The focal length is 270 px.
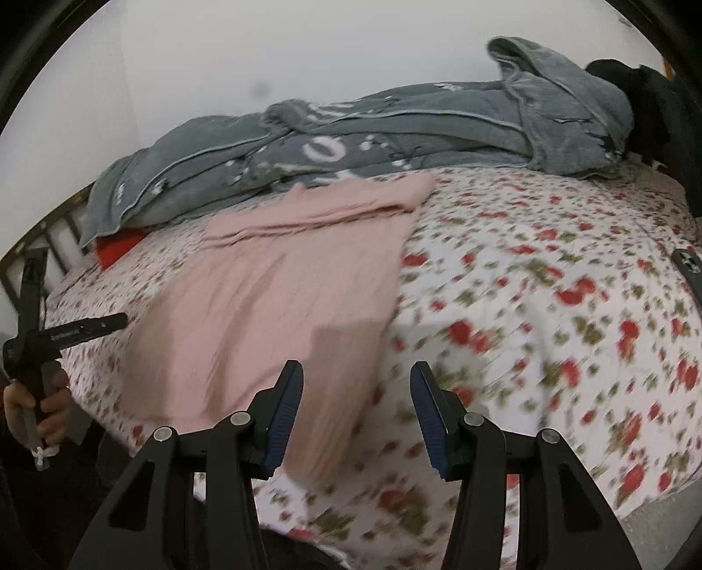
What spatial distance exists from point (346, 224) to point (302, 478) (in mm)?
287

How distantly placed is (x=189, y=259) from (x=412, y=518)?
45.3 cm

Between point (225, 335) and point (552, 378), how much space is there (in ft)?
0.83

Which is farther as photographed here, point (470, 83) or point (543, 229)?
point (470, 83)

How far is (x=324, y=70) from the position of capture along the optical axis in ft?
2.14

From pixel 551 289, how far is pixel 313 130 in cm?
59.5

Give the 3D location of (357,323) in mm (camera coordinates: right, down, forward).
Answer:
(1, 18, 194)

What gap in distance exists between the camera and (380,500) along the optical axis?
0.415ft

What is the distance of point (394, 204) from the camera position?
322 millimetres

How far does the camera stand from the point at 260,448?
6.5 centimetres

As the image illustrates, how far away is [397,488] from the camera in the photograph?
0.13m

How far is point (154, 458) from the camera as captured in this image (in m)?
0.05

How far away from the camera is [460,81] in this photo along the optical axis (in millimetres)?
602

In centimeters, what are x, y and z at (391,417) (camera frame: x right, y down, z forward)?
(2.1, 7.1, 14.8)

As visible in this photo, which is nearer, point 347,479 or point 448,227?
point 347,479

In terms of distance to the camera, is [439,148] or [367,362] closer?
[367,362]

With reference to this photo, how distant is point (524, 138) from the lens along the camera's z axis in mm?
414

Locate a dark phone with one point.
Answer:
(689, 272)
